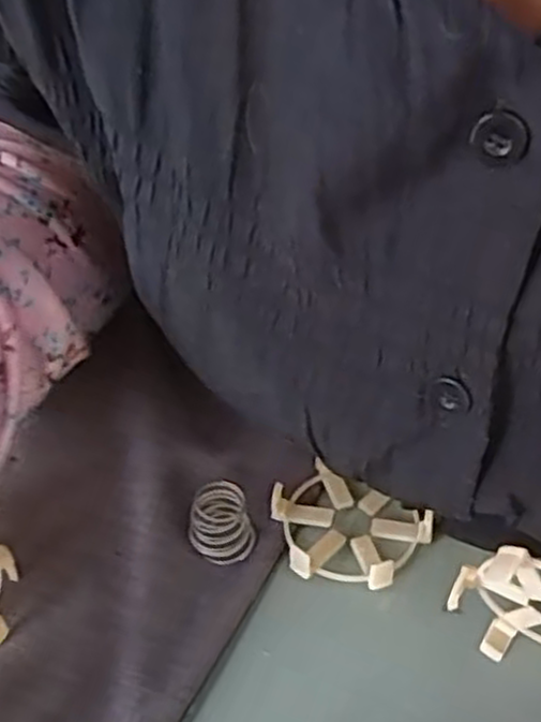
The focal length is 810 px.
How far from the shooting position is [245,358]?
26.1 cm

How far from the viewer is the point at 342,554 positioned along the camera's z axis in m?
0.316

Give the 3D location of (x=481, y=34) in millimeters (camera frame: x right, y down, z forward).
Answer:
(43, -63, 175)

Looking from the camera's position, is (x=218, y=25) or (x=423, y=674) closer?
(x=218, y=25)

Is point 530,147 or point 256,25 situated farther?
point 256,25

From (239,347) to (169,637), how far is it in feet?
0.372

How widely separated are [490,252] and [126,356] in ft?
0.766

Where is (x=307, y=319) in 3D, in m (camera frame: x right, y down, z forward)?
(0.011, -0.011, 0.242)

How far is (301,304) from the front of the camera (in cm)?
24.2

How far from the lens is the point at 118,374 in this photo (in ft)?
1.297

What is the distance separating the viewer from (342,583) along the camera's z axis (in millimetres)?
305

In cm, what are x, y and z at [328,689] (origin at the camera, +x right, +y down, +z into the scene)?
(2.1, 11.9, 27.9)

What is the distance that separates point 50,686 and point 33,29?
211 millimetres

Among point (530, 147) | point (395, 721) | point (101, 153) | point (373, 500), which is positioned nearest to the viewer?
point (530, 147)

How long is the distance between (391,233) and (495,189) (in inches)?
1.20

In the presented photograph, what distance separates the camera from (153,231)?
0.900 feet

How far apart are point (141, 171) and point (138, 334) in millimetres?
149

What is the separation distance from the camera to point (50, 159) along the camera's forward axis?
14.48 inches

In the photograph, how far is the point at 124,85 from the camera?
0.824 feet

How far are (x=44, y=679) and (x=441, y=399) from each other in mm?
181

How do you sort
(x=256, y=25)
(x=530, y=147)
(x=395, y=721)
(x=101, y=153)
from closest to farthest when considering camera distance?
(x=530, y=147), (x=256, y=25), (x=395, y=721), (x=101, y=153)

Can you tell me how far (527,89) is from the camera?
18.4 cm

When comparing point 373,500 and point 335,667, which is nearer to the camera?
point 335,667
